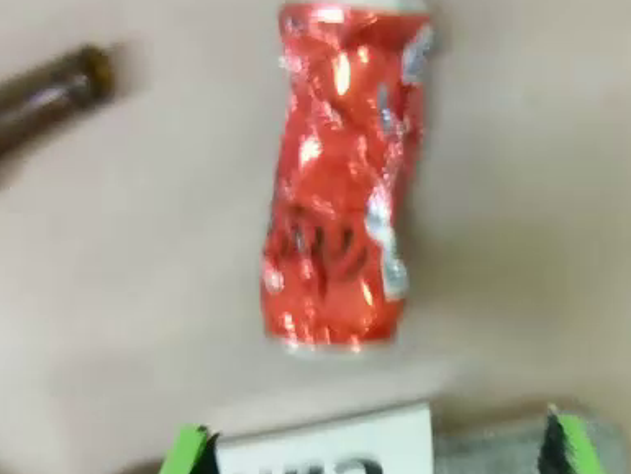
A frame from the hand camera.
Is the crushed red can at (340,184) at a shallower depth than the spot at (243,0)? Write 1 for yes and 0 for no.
1
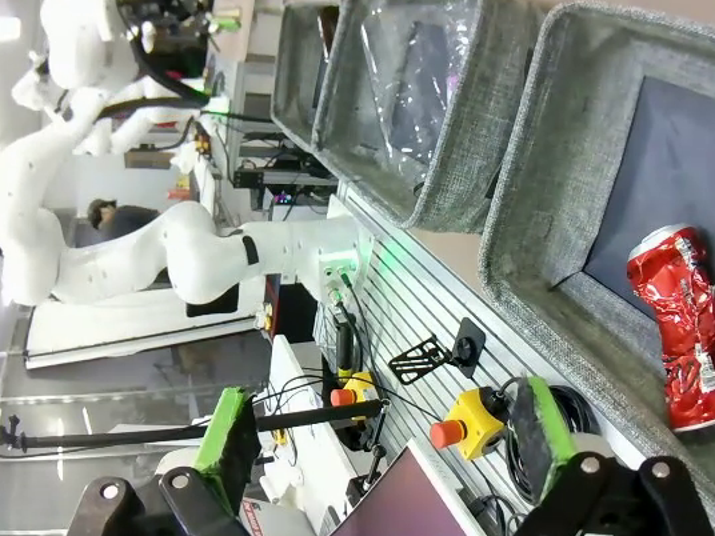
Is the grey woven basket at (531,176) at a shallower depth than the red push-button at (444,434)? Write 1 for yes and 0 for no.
1
